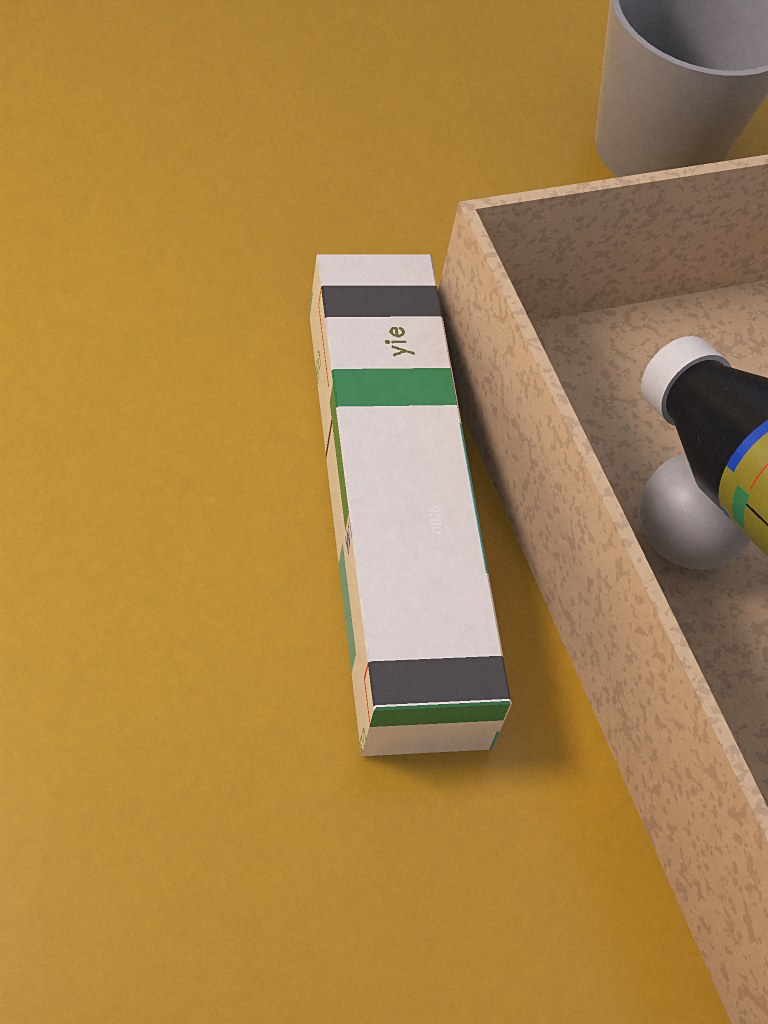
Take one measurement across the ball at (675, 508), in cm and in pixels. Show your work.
Actual span ≈ 4.0 cm
Edges: (651, 476), (718, 565)
Span in pixels = √((718 - 651)² + (565 - 476)²) = 111 px
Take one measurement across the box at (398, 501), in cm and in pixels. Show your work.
Actual span ≈ 5.3 cm
Edges: (332, 510), (473, 493)
Span in pixels = √((473 - 332)² + (510 - 493)²) = 142 px
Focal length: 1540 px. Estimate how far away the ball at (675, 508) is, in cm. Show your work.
Distance = focal length × actual span / span in pixels = 1540 × 4.0 / 111 = 55.5 cm
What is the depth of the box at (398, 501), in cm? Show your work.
Distance = focal length × actual span / span in pixels = 1540 × 5.3 / 142 = 57.5 cm
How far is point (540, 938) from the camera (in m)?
0.488
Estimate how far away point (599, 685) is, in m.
0.527
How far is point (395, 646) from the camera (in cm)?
50.0
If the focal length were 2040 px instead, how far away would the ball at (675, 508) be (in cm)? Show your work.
Distance = focal length × actual span / span in pixels = 2040 × 4.0 / 111 = 73.5 cm
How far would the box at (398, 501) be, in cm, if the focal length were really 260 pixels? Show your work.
Distance = focal length × actual span / span in pixels = 260 × 5.3 / 142 = 9.7 cm
